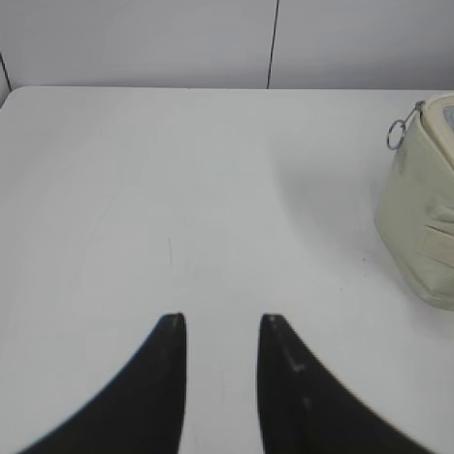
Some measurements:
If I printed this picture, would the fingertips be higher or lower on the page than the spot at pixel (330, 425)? Higher.
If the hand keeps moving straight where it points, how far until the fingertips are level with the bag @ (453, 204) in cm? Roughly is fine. 25 centimetres.
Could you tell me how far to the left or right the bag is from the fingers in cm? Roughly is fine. Right: 18 centimetres.
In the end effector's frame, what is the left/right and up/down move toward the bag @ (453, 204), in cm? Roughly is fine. Right: 18 centimetres, then down: 5 centimetres.
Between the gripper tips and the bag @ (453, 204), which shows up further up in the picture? The bag @ (453, 204).
